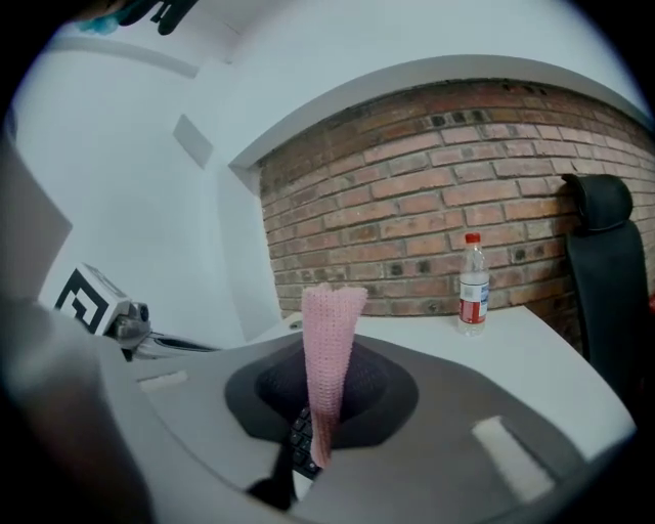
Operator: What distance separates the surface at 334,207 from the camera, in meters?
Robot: 0.494 m
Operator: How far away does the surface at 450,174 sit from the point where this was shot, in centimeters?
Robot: 32.0 cm
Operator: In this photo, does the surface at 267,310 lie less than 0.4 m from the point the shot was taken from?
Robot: no
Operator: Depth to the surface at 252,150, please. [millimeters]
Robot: 490 mm
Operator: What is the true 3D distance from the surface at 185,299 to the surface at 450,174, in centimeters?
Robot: 93.8 cm
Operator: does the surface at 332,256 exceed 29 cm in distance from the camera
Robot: yes
